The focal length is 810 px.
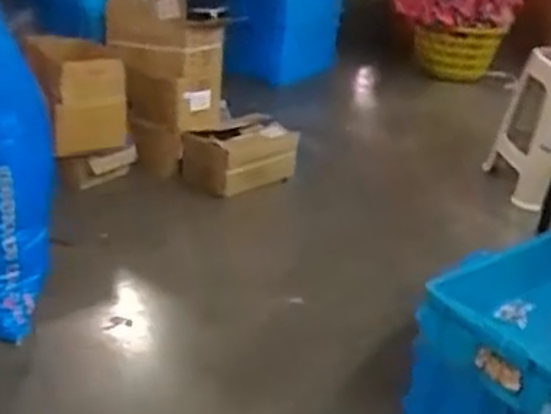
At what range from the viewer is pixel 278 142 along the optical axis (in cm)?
255.6

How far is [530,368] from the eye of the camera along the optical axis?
1.325 m

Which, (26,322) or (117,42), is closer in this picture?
(26,322)

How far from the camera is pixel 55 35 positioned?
8.121ft

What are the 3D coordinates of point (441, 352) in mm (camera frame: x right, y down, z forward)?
(300, 263, 1476)

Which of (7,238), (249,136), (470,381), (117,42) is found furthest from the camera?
(249,136)

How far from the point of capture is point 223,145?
8.673 feet

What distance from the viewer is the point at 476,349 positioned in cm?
144.5

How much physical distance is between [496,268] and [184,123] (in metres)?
1.239

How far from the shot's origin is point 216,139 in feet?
8.534

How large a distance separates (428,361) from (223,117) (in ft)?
4.384

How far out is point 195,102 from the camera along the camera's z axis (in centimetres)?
251.0

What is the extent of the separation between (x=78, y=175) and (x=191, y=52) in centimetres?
51.3

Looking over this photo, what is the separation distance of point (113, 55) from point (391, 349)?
1.286m

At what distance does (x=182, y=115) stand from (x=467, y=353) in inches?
52.87

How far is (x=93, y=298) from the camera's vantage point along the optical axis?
2134mm

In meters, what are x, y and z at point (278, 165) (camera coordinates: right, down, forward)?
(0.008, -0.134, 2.624)

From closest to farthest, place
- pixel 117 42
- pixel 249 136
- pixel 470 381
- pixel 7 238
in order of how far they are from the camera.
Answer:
1. pixel 470 381
2. pixel 7 238
3. pixel 117 42
4. pixel 249 136

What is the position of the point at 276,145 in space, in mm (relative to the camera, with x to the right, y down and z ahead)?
(4, -194, 2556)

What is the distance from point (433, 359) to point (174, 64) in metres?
1.312

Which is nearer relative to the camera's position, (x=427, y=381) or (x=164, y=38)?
(x=427, y=381)

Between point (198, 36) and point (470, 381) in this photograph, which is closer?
point (470, 381)

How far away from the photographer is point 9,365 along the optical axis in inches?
73.45
